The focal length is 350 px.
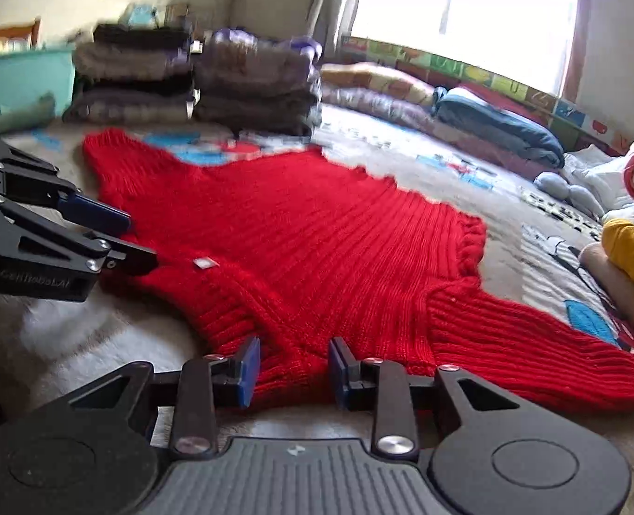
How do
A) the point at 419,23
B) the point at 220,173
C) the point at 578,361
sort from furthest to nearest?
the point at 419,23, the point at 220,173, the point at 578,361

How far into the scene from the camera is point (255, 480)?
4.7 cm

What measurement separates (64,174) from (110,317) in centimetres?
24.8

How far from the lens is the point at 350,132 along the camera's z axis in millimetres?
841

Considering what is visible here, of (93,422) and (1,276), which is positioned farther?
(1,276)

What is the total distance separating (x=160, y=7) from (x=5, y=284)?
2291 millimetres

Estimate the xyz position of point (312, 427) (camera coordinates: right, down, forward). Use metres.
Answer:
(-0.001, 0.076, 0.141)

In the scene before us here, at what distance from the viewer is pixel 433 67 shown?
154.9 centimetres

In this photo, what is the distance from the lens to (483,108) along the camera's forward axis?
1.18 m

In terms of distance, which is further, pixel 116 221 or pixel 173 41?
pixel 173 41

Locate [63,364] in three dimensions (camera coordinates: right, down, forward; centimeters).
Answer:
(-12.7, 5.4, 13.3)

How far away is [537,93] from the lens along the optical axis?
132.9cm

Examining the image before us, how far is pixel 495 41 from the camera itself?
1.42 m

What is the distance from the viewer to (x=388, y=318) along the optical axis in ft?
0.66

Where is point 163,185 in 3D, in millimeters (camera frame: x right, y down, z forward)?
(-138, -66, 287)

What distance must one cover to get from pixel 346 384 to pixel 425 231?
259 millimetres

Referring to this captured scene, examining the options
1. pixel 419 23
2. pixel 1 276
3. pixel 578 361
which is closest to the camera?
pixel 1 276

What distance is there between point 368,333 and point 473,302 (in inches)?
3.51

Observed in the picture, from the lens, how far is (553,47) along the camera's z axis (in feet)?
4.12

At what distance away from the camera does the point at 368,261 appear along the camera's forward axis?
0.25 metres

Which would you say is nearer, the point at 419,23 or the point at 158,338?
the point at 158,338

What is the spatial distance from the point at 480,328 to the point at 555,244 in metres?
0.38

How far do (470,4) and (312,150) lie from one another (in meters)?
1.77
